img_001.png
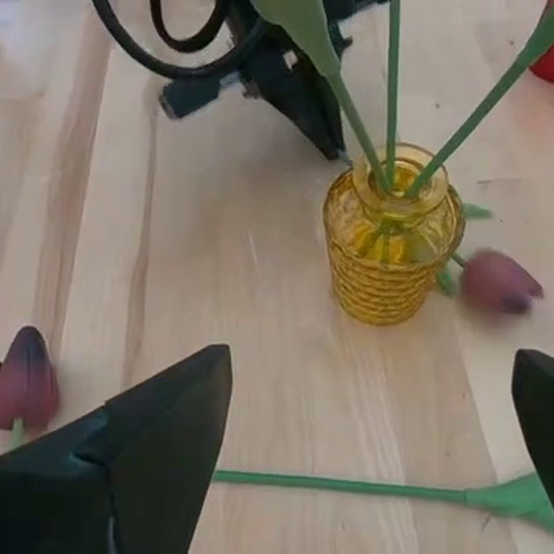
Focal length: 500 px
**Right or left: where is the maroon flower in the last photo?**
right

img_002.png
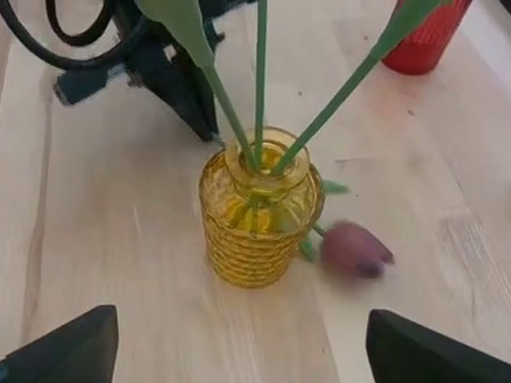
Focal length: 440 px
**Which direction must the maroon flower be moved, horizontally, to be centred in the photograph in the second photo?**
left

